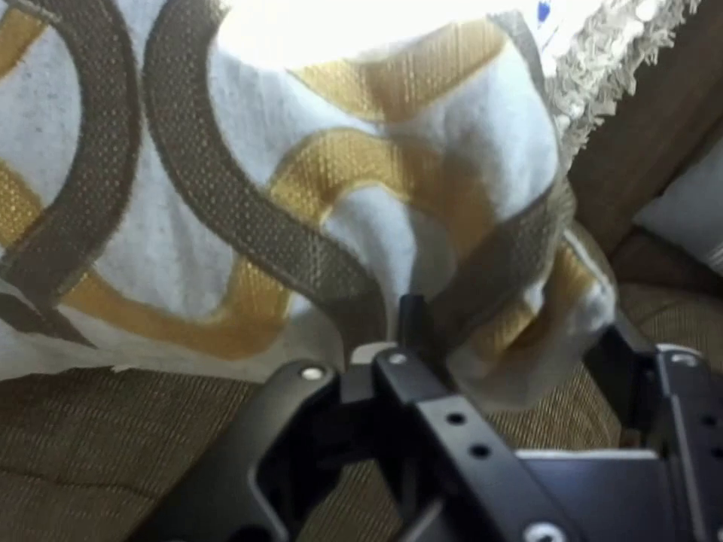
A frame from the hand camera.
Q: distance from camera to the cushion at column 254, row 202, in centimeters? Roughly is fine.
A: 16
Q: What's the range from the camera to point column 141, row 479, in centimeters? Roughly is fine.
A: 34
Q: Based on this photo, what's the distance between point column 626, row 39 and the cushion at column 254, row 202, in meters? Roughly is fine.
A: 0.42
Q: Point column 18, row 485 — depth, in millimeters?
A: 350
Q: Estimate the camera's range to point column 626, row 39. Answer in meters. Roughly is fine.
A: 0.45
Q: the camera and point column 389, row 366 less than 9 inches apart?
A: Yes
